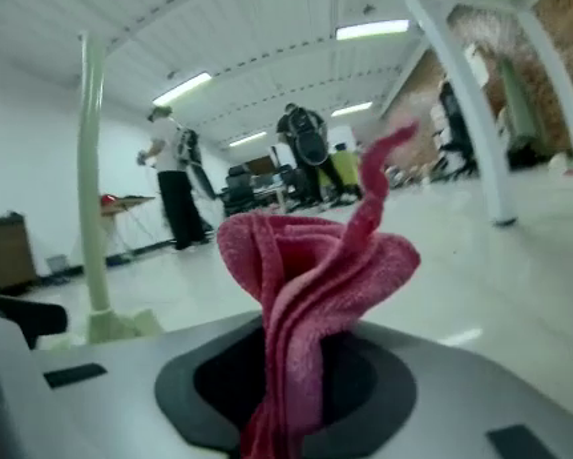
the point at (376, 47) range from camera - 2.8 meters.
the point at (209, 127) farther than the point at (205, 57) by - 2.5 meters.
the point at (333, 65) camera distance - 3.4 meters.
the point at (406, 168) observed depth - 4.9 meters.
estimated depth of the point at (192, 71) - 2.7 meters.
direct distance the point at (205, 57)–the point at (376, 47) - 3.2 meters.
